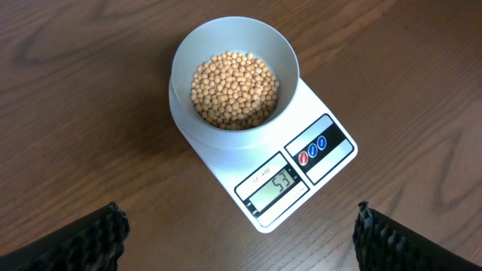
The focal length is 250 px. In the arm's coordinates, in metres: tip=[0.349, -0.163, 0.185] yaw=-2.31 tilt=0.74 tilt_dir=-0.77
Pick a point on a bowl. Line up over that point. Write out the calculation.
Bowl: at (234, 52)
Where the gripper would land: (236, 211)
Error right in the picture ≈ -0.006 m
Error up in the picture ≈ 0.173 m
Picture right, in the arm's axes = (cos(yaw), sin(yaw)) = (cos(-2.31), sin(-2.31)) = (-0.674, -0.739)
Picture up, in the arm's axes = (-sin(yaw), cos(yaw)) = (0.739, -0.674)
Move = error right × picture right + error up × picture up = -0.006 × (-0.674, -0.739) + 0.173 × (0.739, -0.674) = (0.132, -0.112) m
Target = tip + move = (0.349, -0.163) + (0.132, -0.112) = (0.481, -0.275) m
Distance to move = √(0.132² + (-0.112)²) = 0.173 m
Lined up before the move (within 0.02 m)? 0.173 ≥ 0.02, so no
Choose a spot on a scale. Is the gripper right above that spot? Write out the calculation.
Scale: at (316, 177)
Where the gripper would land: (236, 211)
Error right in the picture ≈ 0.089 m
Error up in the picture ≈ 0.039 m
Picture right, in the arm's axes = (cos(yaw), sin(yaw)) = (cos(-2.31), sin(-2.31)) = (-0.674, -0.739)
Picture up, in the arm's axes = (-sin(yaw), cos(yaw)) = (0.739, -0.674)
Move = error right × picture right + error up × picture up = 0.089 × (-0.674, -0.739) + 0.039 × (0.739, -0.674) = (-0.031, -0.092) m
Target = tip + move = (0.349, -0.163) + (-0.031, -0.092) = (0.318, -0.255) m
Distance to move = √((-0.031)² + (-0.092)²) = 0.097 m
Lined up (within 0.02 m)? 0.097 ≥ 0.02, so no
